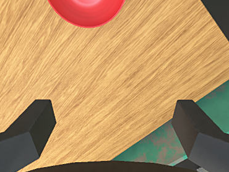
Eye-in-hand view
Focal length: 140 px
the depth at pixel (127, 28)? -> The camera sees pixel (127, 28) at a depth of 335 millimeters.
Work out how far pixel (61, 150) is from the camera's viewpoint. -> The estimated depth of pixel (61, 150) from the camera is 596 millimeters.
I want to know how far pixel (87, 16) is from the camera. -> From the viewpoint of this photo, pixel (87, 16) is 303 millimeters away.
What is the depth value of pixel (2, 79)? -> Pixel (2, 79) has a depth from the camera of 396 millimeters.
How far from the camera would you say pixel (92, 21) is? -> The depth of pixel (92, 21) is 302 millimeters.
